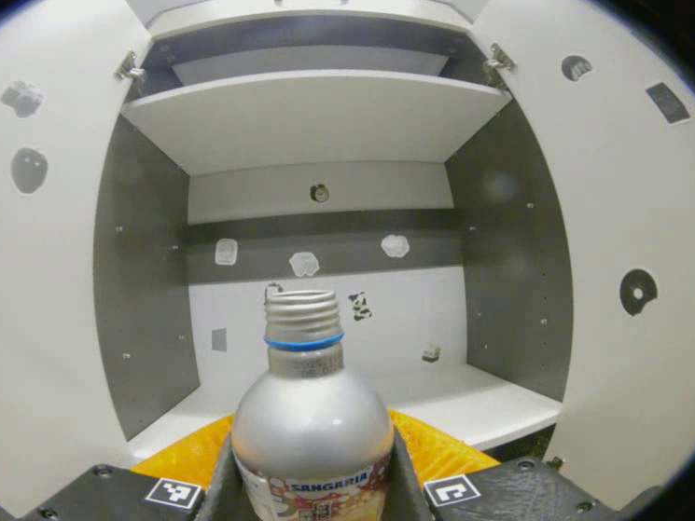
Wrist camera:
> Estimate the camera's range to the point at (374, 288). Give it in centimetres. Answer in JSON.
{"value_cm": 48.1}
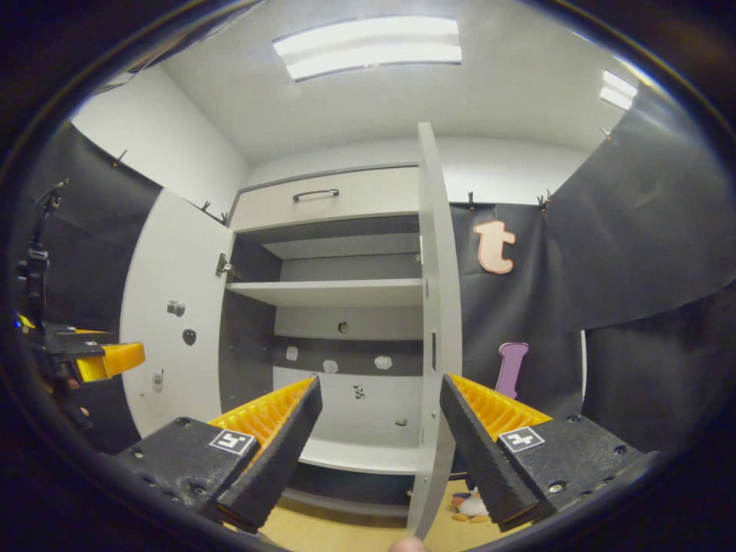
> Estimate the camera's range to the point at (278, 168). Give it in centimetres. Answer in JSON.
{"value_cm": 199.6}
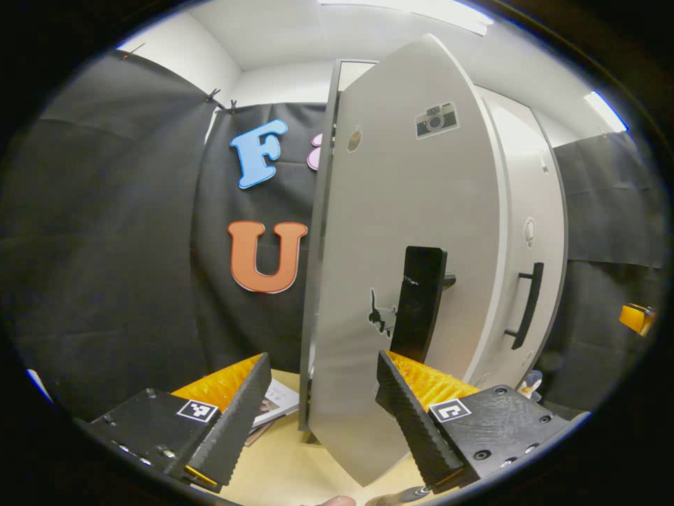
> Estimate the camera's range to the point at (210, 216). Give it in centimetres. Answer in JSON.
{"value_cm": 82.6}
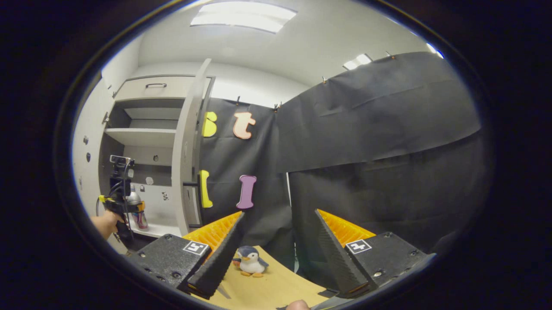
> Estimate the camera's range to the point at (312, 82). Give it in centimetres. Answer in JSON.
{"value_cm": 239.0}
